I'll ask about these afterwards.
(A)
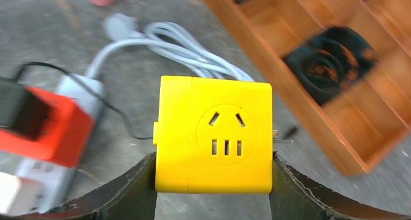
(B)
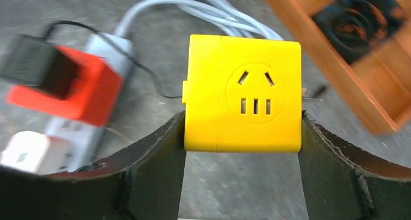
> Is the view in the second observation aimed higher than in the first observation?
no
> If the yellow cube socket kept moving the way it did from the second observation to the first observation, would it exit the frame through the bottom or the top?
the bottom
